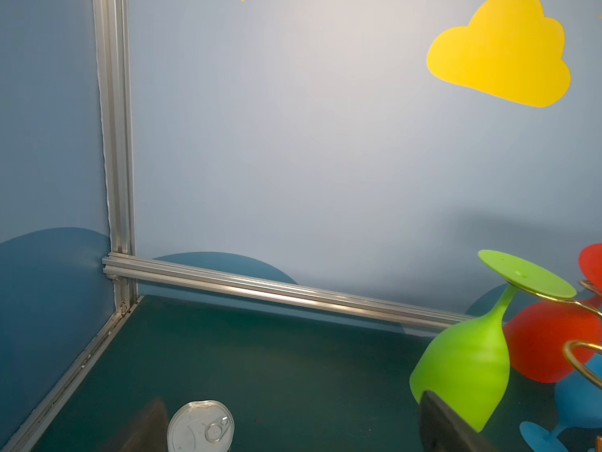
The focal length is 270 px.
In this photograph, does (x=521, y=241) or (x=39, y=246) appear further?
(x=521, y=241)

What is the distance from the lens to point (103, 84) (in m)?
0.422

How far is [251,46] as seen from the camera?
1.444 feet

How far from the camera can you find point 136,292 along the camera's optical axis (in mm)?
538

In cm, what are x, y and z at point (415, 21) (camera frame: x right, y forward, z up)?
(17.0, 44.6, 28.3)

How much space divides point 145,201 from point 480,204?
0.646 meters

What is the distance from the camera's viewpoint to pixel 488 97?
49.0 centimetres

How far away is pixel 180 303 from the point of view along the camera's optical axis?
54.4 cm

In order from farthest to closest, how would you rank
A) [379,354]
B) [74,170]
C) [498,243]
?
[498,243]
[379,354]
[74,170]

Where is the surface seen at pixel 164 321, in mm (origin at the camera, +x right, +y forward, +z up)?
(-259, 495, -171)

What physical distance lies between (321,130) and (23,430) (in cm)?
57.4

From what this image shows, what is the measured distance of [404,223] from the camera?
0.557 m

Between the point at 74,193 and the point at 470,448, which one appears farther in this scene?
the point at 74,193

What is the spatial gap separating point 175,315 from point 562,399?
26.32 inches

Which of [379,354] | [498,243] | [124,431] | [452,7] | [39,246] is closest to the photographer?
[124,431]

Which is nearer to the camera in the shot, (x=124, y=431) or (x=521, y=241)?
(x=124, y=431)

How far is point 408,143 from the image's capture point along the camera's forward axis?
19.89 inches

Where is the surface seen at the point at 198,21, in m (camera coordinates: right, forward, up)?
(-0.153, 0.426, 0.279)

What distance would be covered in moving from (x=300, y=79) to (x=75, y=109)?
13.12 inches

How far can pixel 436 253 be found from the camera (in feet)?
1.926

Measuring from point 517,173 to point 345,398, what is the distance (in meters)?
0.498

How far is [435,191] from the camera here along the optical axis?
54.0 cm

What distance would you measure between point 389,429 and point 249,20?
620mm
